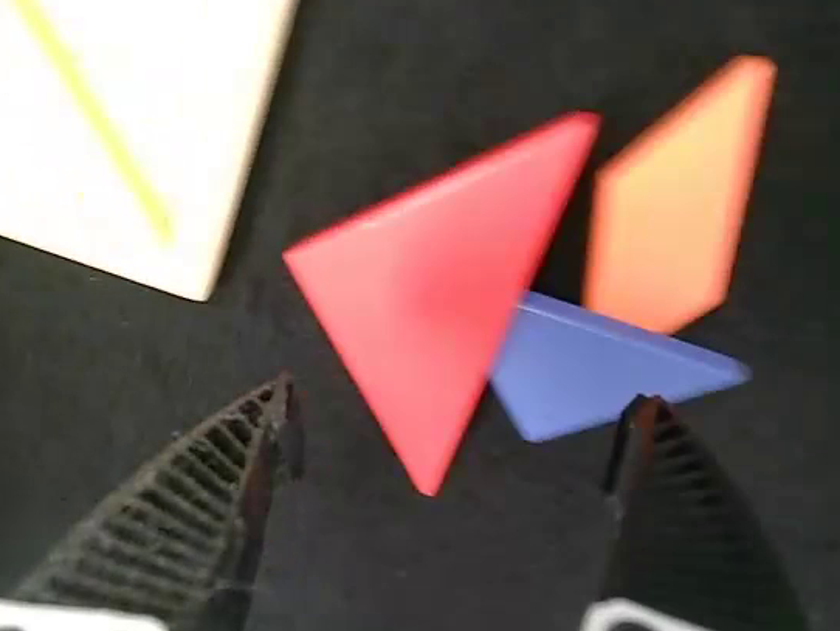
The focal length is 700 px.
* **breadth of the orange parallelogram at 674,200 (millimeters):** 32
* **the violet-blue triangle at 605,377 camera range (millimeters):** 157
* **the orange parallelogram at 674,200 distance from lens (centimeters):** 14.8
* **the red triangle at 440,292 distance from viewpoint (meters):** 0.152
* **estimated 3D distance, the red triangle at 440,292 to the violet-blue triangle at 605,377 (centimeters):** 4.2
